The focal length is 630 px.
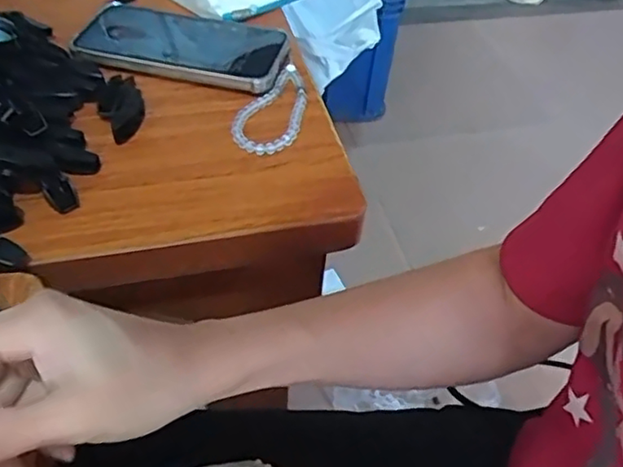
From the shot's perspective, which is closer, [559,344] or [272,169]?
[559,344]

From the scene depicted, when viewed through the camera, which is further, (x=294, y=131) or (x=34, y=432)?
(x=294, y=131)

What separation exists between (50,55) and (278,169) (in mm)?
202

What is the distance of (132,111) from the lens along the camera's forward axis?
1.441 feet

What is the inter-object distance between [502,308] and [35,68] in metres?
0.367

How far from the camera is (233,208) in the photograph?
0.402m

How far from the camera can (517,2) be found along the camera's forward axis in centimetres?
188.7

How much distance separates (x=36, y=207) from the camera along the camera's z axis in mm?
393

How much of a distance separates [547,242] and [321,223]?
0.140 metres

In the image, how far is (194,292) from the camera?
1.482 feet

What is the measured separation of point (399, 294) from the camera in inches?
13.60

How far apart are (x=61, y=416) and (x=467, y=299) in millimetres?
214

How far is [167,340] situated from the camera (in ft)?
0.906

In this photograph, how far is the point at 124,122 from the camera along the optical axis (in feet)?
1.422

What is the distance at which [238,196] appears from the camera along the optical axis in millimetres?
414

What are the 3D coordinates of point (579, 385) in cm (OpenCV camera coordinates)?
(14.0, 7.9, 33.5)

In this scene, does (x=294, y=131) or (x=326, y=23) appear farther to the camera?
(x=326, y=23)

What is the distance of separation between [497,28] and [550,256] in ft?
5.271

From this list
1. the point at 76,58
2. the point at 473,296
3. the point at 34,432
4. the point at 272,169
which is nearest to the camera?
the point at 34,432

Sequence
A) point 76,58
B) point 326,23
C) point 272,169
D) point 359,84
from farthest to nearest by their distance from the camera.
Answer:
point 359,84
point 326,23
point 76,58
point 272,169

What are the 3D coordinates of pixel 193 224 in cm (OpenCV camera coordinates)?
(-7.4, -0.5, 39.2)

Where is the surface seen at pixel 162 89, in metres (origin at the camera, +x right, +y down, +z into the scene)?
(-0.116, -0.112, 0.484)

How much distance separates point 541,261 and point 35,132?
32.0 cm
